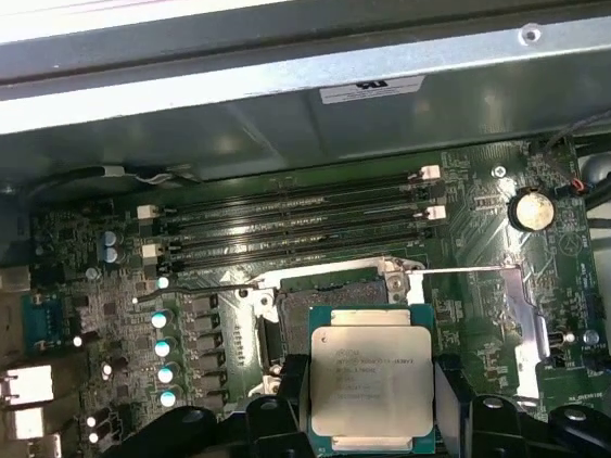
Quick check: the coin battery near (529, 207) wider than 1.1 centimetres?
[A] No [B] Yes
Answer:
[B] Yes
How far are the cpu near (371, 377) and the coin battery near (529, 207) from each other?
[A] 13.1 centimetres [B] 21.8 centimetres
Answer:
[A] 13.1 centimetres
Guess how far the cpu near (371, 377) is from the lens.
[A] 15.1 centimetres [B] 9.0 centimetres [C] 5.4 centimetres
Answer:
[A] 15.1 centimetres
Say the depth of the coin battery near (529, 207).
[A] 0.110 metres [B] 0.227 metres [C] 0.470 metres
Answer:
[B] 0.227 metres
